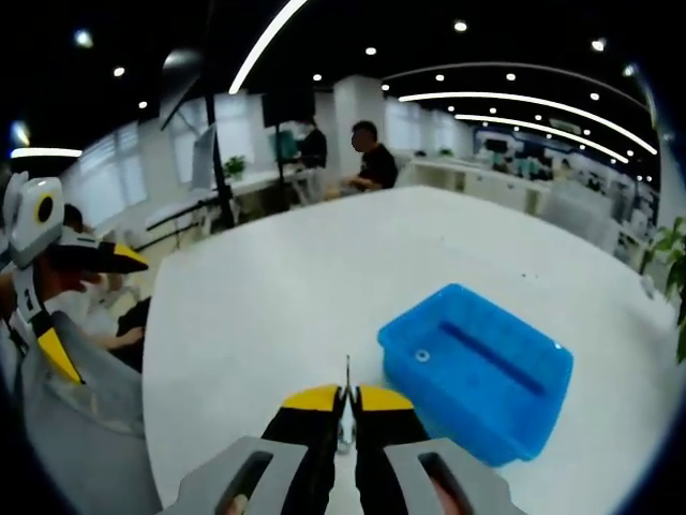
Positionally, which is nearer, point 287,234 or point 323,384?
point 323,384

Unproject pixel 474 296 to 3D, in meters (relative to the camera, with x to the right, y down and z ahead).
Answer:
(0.139, 0.026, 0.218)

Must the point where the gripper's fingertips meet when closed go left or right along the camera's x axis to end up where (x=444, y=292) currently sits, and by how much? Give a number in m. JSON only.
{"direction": "right", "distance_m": 0.104}

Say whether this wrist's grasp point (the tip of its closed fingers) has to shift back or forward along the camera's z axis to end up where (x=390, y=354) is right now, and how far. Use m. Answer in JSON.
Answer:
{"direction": "forward", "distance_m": 0.052}

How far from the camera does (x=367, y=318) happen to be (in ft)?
0.93

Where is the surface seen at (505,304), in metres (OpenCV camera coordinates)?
(0.237, 0.046, 0.276)

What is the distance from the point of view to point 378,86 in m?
2.74

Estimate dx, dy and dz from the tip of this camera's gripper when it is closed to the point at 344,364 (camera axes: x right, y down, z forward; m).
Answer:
(-0.006, 0.033, 0.098)

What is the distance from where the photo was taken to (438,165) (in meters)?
2.52

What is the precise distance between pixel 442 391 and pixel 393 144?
4933 mm

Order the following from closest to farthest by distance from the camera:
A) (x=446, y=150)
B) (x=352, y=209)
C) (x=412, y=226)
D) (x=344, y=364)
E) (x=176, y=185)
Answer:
(x=344, y=364), (x=412, y=226), (x=352, y=209), (x=176, y=185), (x=446, y=150)

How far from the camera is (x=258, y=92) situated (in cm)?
287.9

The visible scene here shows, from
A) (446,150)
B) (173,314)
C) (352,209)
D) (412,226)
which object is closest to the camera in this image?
(173,314)

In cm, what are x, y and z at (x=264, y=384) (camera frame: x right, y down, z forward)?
(-8.4, 11.4, 20.2)

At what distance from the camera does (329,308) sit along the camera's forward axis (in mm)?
303

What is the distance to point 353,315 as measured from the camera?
0.29 metres

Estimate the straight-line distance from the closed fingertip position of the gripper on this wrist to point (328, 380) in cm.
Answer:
9.5

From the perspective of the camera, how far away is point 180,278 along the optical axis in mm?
404

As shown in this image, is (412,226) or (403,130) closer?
(412,226)

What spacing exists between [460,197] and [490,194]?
62.53 inches

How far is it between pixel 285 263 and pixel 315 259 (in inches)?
2.30

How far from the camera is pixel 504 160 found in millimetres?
3249

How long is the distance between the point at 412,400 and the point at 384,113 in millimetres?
4045

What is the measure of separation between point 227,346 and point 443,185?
355.8 centimetres

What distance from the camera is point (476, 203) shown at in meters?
0.77

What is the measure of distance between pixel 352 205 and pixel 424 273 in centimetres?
47.1

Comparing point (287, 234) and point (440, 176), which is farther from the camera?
point (440, 176)
